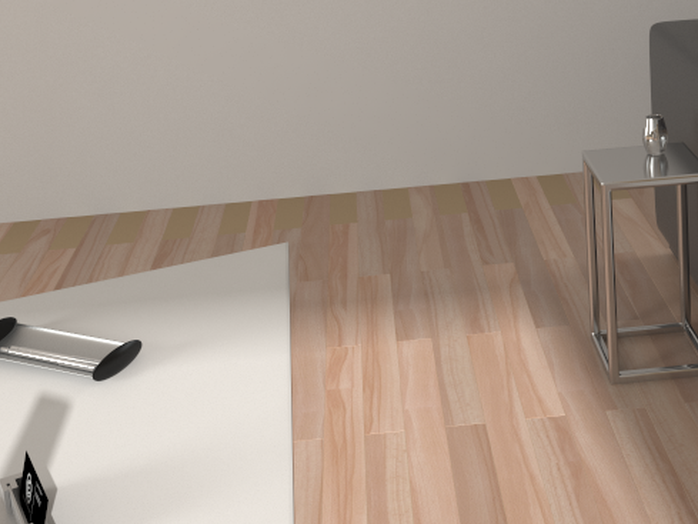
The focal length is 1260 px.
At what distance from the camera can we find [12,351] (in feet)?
5.36

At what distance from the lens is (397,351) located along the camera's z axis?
10.2ft

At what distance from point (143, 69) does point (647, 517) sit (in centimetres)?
228

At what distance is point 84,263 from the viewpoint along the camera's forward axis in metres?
3.82

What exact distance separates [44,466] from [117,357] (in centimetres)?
20

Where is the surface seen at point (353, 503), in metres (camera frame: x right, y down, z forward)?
(0.01, 0.45, 2.55)

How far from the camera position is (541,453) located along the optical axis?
8.65ft

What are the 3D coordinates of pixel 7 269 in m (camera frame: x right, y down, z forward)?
(-1.00, 0.01, 3.84)

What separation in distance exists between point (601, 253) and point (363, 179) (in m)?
0.95

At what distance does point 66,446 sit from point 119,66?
2756 mm

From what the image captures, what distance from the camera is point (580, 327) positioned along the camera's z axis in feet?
10.3

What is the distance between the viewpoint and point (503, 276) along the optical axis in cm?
345

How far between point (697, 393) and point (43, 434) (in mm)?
1722

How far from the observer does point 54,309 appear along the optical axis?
69.4 inches

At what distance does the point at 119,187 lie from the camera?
4177 millimetres

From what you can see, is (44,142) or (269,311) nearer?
(269,311)

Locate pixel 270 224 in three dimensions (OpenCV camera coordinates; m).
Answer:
(-0.24, -0.12, 3.98)

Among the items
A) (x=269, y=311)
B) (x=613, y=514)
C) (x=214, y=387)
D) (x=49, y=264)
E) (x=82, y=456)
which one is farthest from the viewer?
(x=49, y=264)

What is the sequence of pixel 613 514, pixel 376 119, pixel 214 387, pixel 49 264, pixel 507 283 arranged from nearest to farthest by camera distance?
pixel 214 387 < pixel 613 514 < pixel 507 283 < pixel 49 264 < pixel 376 119

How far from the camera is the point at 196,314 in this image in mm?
1703

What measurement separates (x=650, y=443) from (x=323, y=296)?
1092 mm

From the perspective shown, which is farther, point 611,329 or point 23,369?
point 611,329

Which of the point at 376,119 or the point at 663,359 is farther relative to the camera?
the point at 376,119
